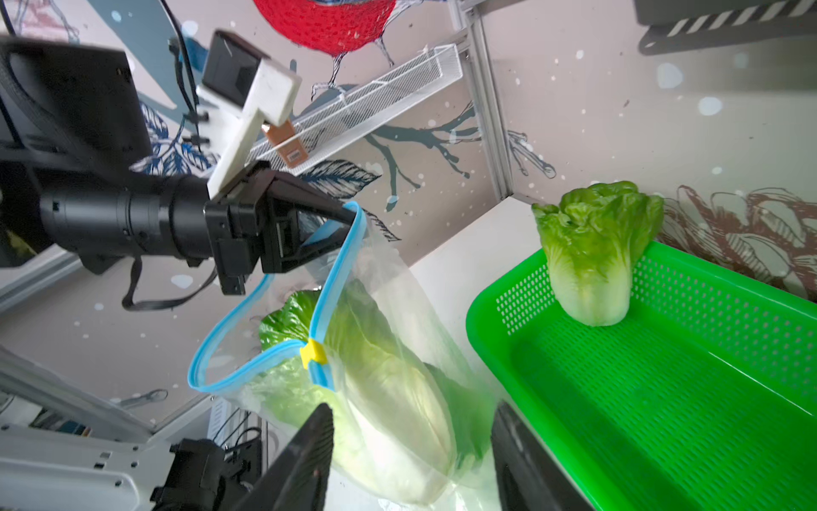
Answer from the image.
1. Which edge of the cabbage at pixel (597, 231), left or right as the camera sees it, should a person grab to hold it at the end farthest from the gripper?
right
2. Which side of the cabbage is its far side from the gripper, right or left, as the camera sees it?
right
